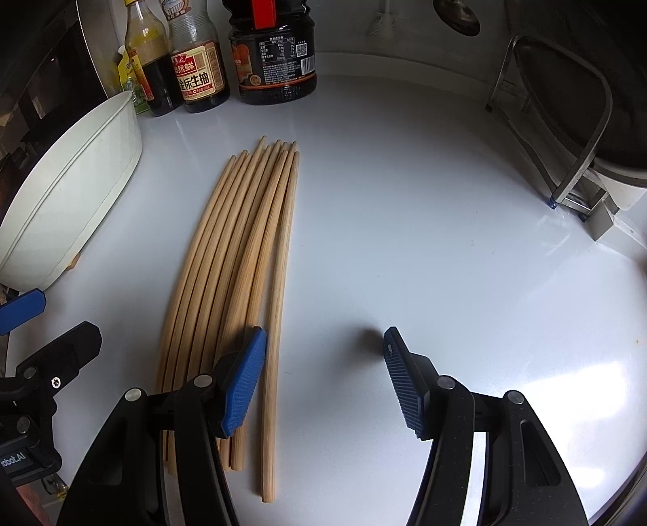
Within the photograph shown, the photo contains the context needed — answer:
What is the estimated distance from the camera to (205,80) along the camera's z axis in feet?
0.69

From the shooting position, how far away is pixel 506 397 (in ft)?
0.20

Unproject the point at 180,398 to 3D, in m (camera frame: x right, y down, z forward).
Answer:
(-0.047, 0.040, 0.064)

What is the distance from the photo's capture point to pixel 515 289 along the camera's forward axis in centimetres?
13.5

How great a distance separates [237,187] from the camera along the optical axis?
0.17 m

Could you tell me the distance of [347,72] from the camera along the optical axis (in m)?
0.29

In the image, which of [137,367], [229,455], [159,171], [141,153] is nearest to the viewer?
[229,455]

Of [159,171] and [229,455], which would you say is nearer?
[229,455]

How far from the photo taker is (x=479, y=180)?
0.18 metres

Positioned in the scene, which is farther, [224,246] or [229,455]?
[224,246]

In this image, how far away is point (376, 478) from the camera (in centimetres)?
9.2

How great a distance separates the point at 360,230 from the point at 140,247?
167mm

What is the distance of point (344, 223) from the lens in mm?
157

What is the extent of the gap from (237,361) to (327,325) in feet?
0.17

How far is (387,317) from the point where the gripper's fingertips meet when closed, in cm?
3.6

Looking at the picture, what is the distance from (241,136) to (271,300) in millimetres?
180

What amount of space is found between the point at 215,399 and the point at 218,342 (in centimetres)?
5.3

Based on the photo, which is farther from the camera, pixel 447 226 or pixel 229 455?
pixel 447 226

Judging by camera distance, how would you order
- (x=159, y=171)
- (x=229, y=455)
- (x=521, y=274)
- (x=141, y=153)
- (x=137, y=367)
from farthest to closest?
(x=141, y=153), (x=159, y=171), (x=521, y=274), (x=137, y=367), (x=229, y=455)

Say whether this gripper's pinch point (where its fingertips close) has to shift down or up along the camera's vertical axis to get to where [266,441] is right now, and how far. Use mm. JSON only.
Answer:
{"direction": "down", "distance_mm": 44}

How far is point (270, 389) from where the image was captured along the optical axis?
112mm

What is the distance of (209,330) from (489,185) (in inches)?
9.64

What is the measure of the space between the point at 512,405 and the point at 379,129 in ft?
0.79

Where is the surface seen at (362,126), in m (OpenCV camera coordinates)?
(0.038, -0.148, 0.212)

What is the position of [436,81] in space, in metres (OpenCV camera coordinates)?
(0.174, -0.304, 0.269)

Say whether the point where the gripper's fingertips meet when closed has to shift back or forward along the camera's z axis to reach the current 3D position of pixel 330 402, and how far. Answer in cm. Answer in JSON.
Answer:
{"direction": "back", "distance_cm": 1.8}

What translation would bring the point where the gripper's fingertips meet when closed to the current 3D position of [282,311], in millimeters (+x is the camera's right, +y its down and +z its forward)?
(-24, -17, 3)
